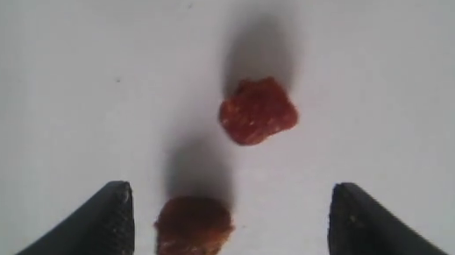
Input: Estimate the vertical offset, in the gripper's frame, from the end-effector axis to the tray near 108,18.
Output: up: 1.7 in
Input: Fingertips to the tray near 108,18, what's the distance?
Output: roughly 3.2 in
